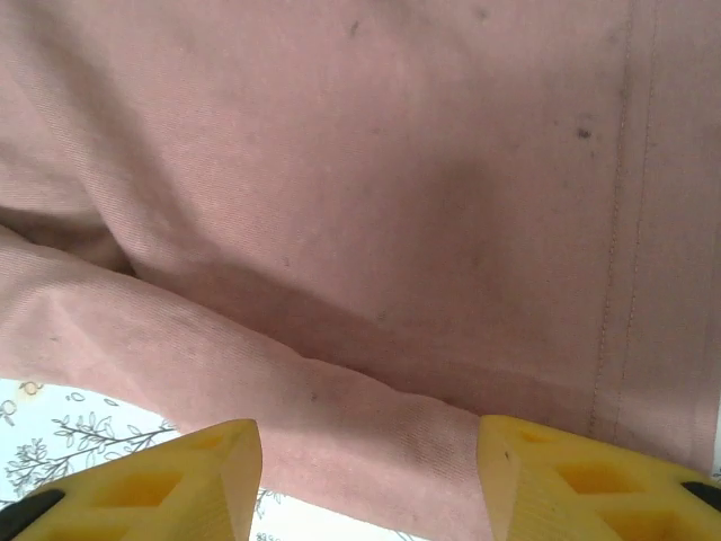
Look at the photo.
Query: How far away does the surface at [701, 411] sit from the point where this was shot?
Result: It's 4.9 in away.
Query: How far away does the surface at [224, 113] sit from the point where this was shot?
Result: It's 5.9 in away.
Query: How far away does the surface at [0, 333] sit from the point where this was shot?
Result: It's 5.4 in away.
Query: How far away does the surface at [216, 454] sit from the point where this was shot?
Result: It's 2.9 in away.
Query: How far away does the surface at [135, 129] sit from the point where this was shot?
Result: It's 6.1 in away.
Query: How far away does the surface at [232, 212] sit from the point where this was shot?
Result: It's 5.8 in away.
